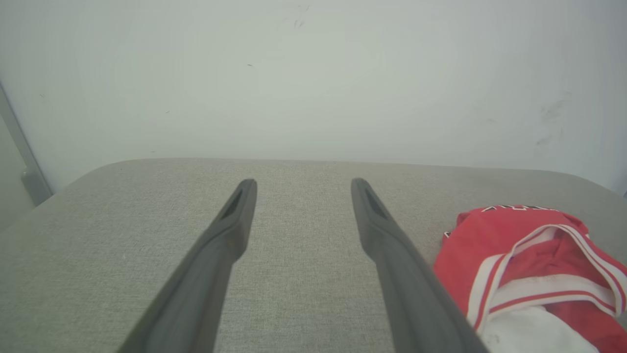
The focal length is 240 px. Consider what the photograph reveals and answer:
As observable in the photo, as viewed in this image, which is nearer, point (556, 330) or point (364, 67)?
point (556, 330)

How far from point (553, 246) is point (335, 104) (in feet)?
1.62

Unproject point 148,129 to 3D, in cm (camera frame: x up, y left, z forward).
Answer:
(10.1, 41.9, 61.0)

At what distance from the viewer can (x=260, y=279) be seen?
0.769 ft

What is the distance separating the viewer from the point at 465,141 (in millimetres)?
681

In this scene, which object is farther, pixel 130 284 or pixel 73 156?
pixel 73 156

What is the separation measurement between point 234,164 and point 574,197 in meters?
0.66

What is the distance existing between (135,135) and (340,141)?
54.0cm

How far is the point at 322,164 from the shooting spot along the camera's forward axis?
476 mm

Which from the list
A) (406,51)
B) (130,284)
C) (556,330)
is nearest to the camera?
(556,330)

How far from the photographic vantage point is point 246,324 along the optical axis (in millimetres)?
199

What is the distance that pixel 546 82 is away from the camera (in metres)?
0.61

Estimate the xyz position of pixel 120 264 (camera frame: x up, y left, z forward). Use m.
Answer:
(-0.099, 0.197, 0.239)

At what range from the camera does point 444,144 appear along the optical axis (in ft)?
2.23

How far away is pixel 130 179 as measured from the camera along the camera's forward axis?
1.283 feet

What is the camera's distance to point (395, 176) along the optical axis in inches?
17.50

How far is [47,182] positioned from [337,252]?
2.923 feet

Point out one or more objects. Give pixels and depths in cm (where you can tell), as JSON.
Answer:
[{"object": "garment", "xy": [533, 264], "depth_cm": 20.2}, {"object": "grey post", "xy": [34, 184]}]
